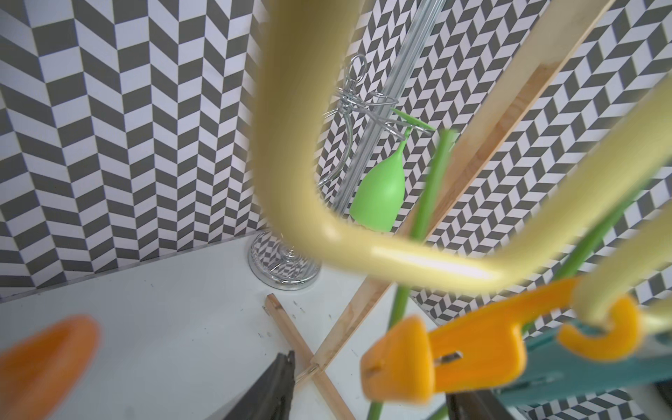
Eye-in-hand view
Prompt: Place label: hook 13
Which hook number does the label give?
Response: hook 13

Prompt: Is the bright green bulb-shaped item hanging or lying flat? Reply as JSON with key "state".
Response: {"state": "hanging"}

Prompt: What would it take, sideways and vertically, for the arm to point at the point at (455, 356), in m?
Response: right: 0.028 meters / up: 0.027 meters

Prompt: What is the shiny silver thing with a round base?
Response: a metal wire stand

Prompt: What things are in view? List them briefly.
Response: cream tubes, orange clip, green item, metal stand, wooden sticks, green rods, black gripper tips

